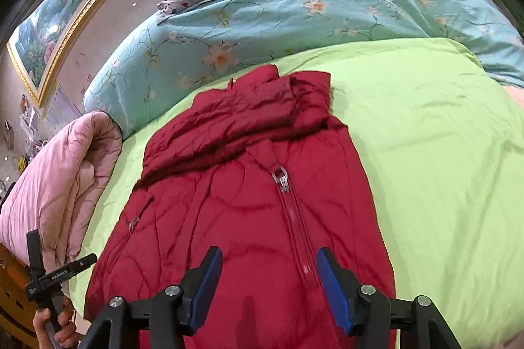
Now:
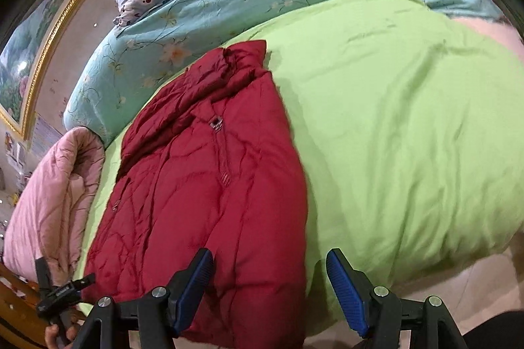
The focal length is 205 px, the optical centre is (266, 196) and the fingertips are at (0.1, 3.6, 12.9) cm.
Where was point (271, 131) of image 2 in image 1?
[366, 230]
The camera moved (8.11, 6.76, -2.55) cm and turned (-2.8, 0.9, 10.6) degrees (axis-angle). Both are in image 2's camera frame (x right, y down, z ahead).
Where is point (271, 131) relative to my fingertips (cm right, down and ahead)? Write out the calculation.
In image 1: (366, 230)
Lens distortion: too large to triangulate
Estimated depth ≈ 18.4 cm
Right of the camera ≈ 0.4 cm
Down from the camera ≈ -6.0 cm
From the fingertips = (right, down, depth) − fingertips = (0.4, -6.0, 18.4) − (0.1, 3.6, 12.9) = (0.3, -9.6, 5.5) cm
If I closed now, would that point be between the fingertips? no
